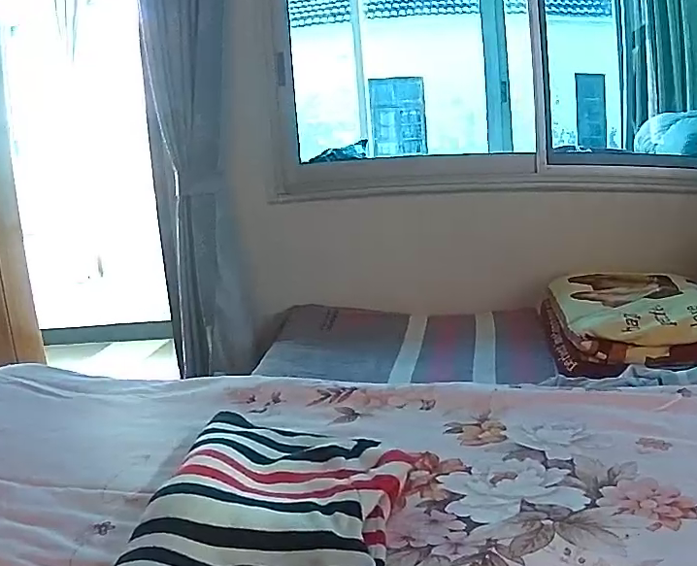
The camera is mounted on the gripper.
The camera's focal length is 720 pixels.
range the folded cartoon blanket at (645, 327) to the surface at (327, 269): 1.1m
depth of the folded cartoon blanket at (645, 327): 1.6m
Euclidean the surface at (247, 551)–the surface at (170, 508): 0.1m
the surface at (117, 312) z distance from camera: 3.7m
